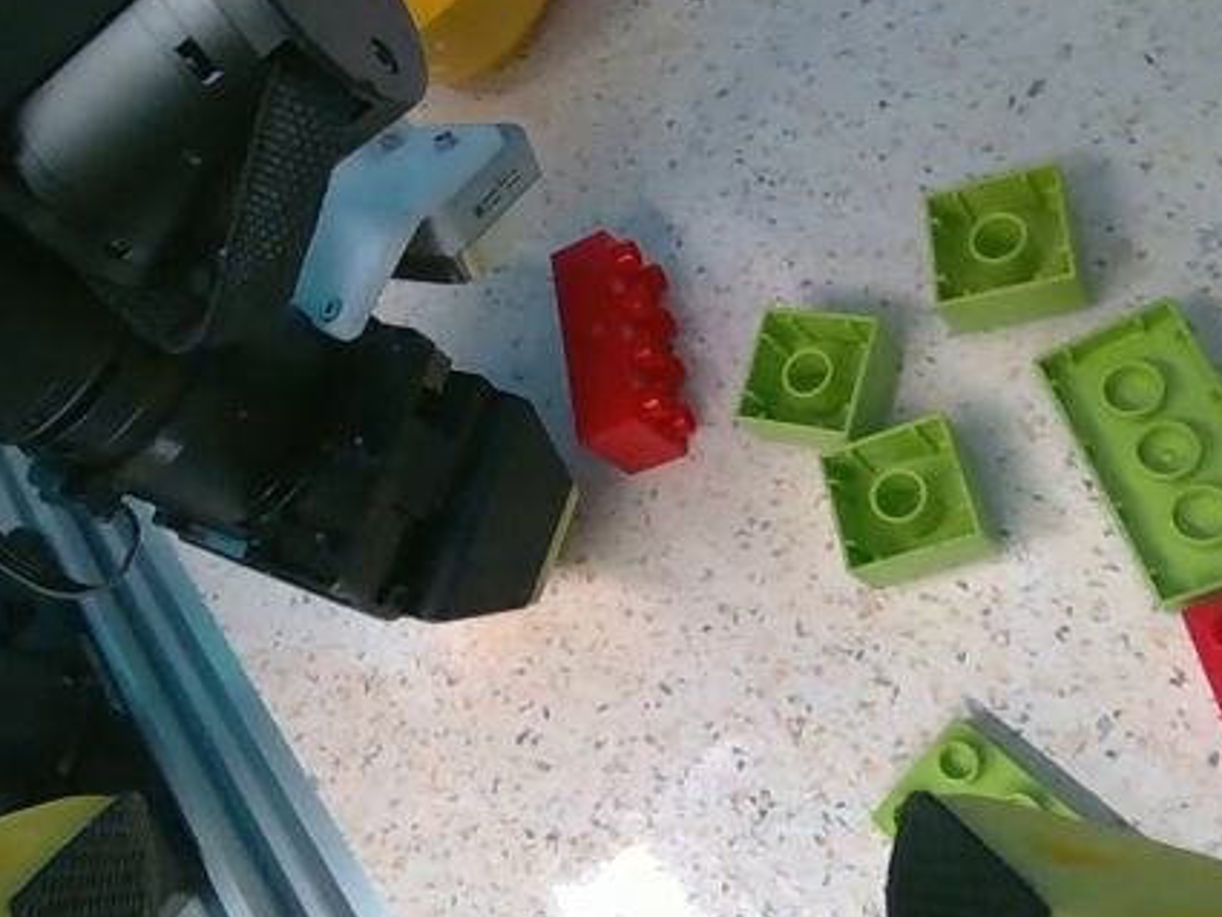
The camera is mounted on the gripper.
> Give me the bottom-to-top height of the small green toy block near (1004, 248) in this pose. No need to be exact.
0.02 metres
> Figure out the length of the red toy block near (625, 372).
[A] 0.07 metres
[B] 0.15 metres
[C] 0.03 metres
A
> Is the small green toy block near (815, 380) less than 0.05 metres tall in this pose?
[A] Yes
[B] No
A
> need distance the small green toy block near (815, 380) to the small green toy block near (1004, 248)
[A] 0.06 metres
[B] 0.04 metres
A
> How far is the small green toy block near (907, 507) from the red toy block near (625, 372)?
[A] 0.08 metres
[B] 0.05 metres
A
